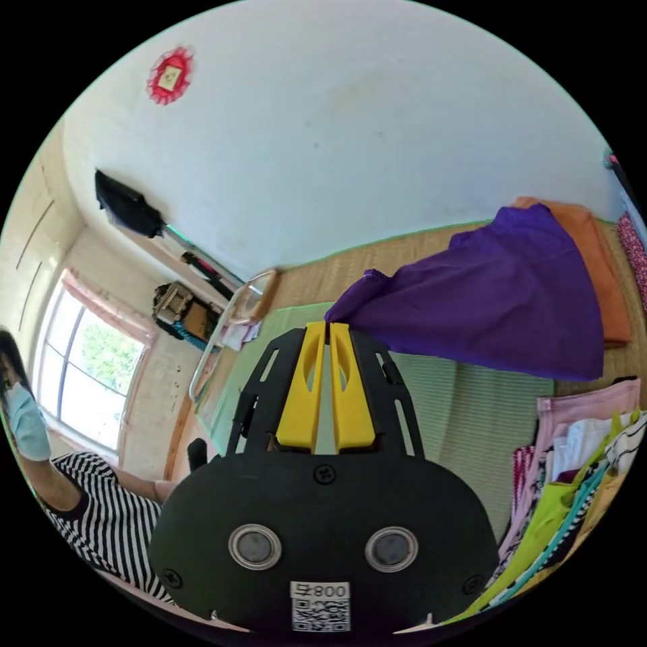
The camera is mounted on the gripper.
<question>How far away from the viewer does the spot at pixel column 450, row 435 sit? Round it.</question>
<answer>27 centimetres</answer>
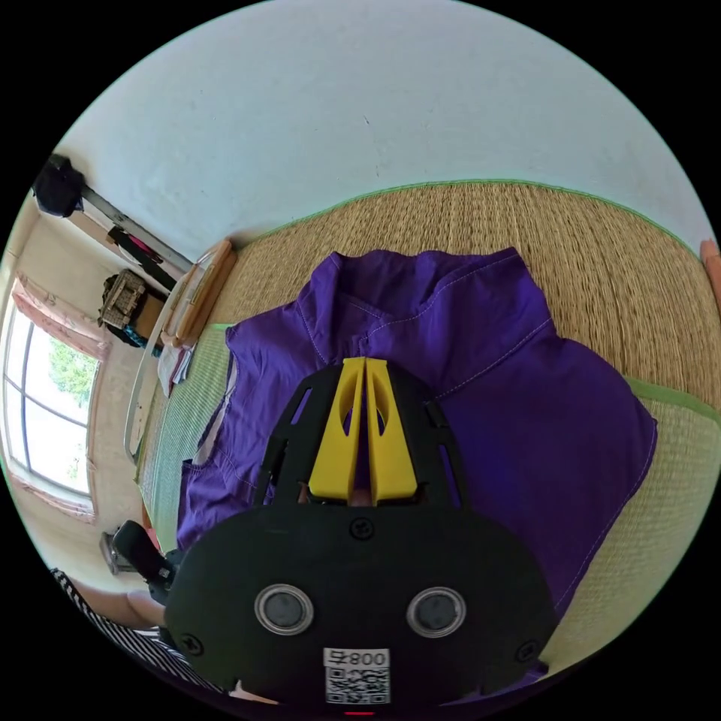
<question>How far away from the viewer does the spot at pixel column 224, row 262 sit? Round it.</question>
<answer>47 centimetres</answer>
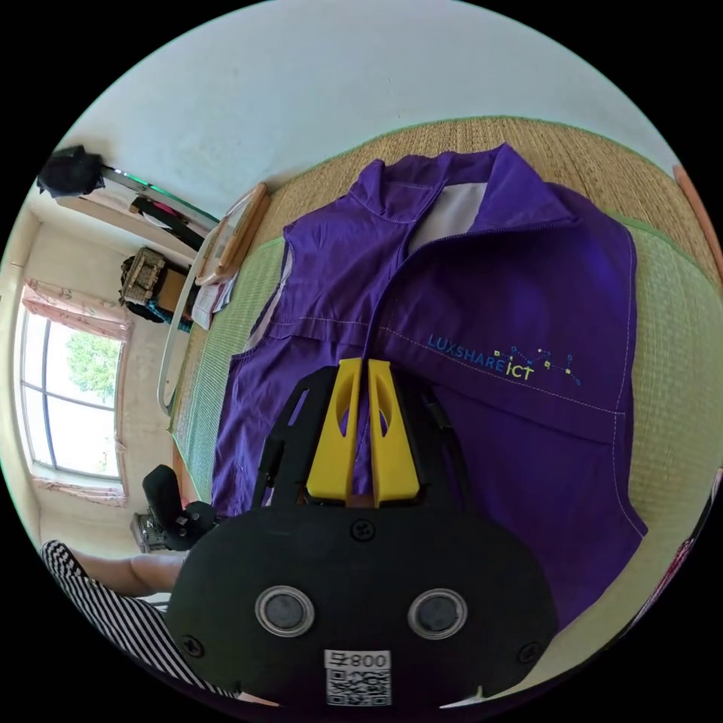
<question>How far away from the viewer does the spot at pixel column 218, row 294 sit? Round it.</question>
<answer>56 centimetres</answer>
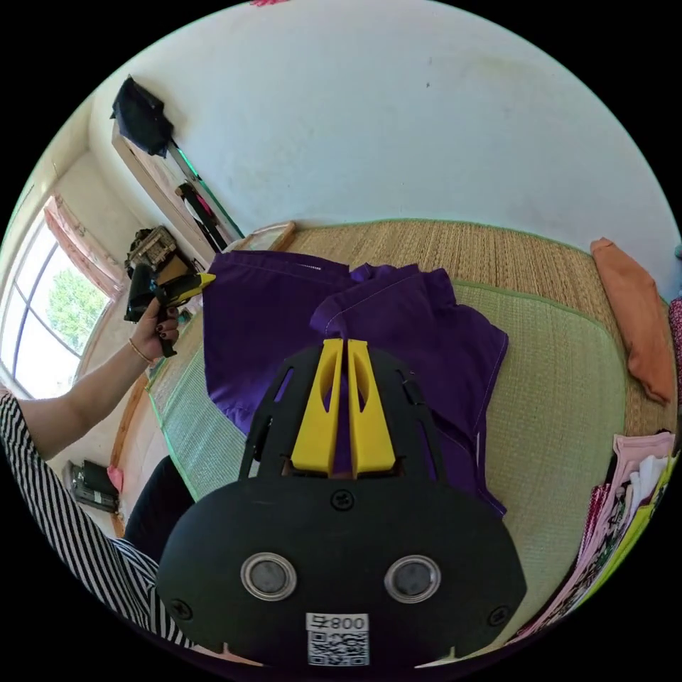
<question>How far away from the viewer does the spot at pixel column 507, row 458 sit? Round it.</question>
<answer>20 centimetres</answer>
